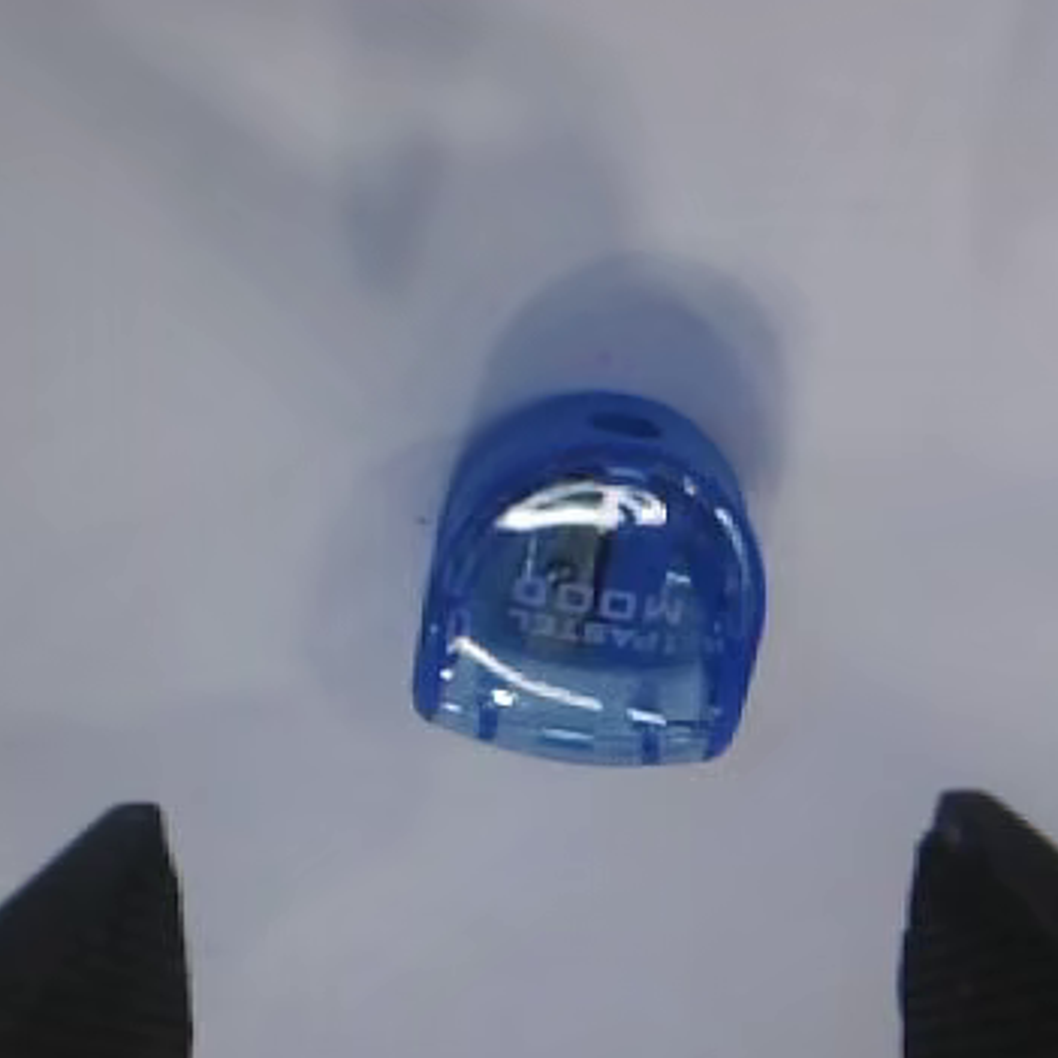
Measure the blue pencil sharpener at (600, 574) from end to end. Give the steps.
Actual size ≈ 4.0 cm
Endpoints: (566, 761), (632, 399)
Size in pixels = √((632 - 566)² + (761 - 399)²) = 368 px
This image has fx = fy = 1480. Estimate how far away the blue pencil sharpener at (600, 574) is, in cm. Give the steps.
Depth = focal length × actual size / size in pixels = 1480 × 4.0 / 368 = 16.1 cm
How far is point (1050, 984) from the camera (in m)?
0.091
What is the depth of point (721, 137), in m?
0.153
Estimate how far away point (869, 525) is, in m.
0.170
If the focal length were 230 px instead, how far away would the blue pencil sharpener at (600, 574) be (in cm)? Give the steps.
Depth = focal length × actual size / size in pixels = 230 × 4.0 / 368 = 2.5 cm
